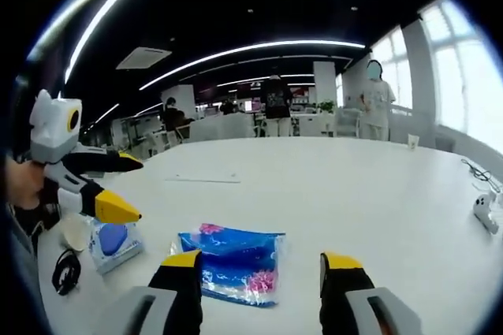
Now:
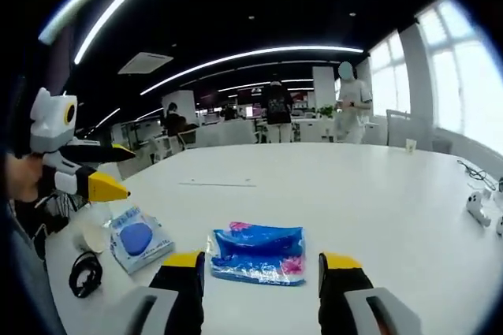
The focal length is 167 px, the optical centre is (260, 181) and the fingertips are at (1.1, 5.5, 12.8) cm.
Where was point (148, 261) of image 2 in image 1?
[119, 262]
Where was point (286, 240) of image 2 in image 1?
[256, 251]
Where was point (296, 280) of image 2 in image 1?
[266, 300]
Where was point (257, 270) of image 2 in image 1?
[222, 284]
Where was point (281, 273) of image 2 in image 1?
[249, 289]
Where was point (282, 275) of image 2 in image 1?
[250, 292]
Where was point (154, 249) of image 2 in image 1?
[125, 250]
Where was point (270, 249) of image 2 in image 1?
[238, 260]
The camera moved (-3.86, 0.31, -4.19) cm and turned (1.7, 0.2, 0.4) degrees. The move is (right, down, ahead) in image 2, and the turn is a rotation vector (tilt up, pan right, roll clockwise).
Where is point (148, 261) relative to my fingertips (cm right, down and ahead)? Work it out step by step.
Match in image 1: (119, 262)
Lens distortion: too large to triangulate
Depth by eye ~ 20.2 cm
Right of the camera ~ -18.1 cm
Down from the camera ~ 13.0 cm
Offset = (right, down, depth) - fingertips = (-18.1, 13.0, 20.2) - (1.1, 5.5, 12.8) = (-19.2, 7.5, 7.4) cm
Is that point where the fingertips would close? no
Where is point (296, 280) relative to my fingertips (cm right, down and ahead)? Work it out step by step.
Match in image 1: (266, 300)
Lens distortion: too large to triangulate
Depth by eye ~ 17.7 cm
Right of the camera ~ 4.6 cm
Down from the camera ~ 12.3 cm
Offset = (right, down, depth) - fingertips = (4.6, 12.3, 17.7) - (1.1, 5.5, 12.8) = (3.5, 6.8, 4.9) cm
Is that point where the fingertips would close? no
